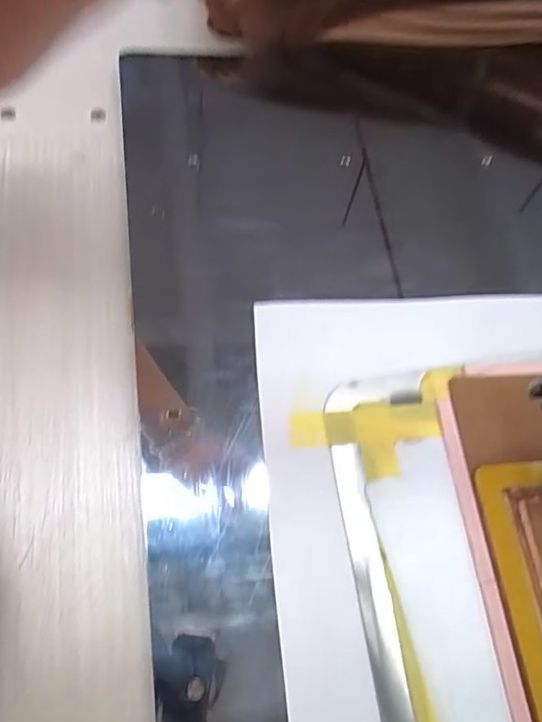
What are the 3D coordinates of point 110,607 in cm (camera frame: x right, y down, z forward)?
(-9.2, 14.3, 28.4)

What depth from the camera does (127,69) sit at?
0.516 metres

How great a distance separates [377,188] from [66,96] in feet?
1.189

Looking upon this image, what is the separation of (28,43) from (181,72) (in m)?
0.318

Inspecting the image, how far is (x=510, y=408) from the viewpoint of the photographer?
35.8 cm

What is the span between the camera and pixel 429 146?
612mm

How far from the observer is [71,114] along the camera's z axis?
456 millimetres

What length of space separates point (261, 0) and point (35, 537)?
45.4 cm

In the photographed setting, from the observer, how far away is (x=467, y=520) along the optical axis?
321 millimetres

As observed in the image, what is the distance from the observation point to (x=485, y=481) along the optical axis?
0.335 metres

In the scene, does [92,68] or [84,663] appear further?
[92,68]

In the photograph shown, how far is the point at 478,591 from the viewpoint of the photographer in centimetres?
30.1

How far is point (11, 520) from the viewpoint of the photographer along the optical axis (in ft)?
0.982

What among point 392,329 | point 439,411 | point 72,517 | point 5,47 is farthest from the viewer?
point 392,329

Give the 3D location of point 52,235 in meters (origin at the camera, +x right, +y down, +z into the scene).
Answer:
(-0.160, -0.084, 0.411)

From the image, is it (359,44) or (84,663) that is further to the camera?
(359,44)

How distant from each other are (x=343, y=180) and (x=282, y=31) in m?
0.186

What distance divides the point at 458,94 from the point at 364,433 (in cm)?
36.0

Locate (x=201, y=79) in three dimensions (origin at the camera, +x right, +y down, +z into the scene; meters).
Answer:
(-0.066, -0.248, 0.557)

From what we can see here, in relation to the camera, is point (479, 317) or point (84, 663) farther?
point (479, 317)

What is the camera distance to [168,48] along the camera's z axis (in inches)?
19.92

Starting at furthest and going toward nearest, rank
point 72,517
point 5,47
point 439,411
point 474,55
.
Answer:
point 474,55, point 439,411, point 72,517, point 5,47

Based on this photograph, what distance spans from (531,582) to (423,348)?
0.609 ft
